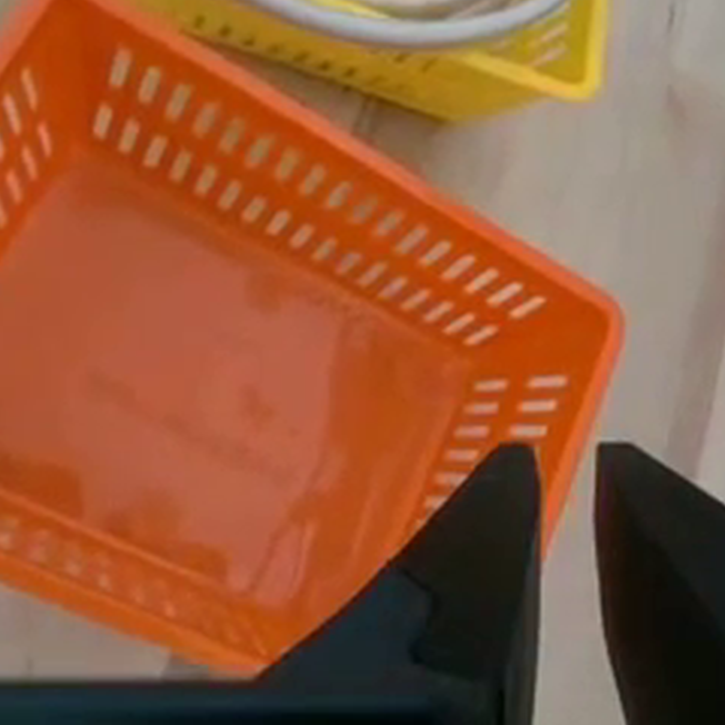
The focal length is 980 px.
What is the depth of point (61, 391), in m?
0.235
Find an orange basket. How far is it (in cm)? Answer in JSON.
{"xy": [167, 348], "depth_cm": 24.8}
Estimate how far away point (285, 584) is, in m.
0.249
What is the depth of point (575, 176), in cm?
31.8
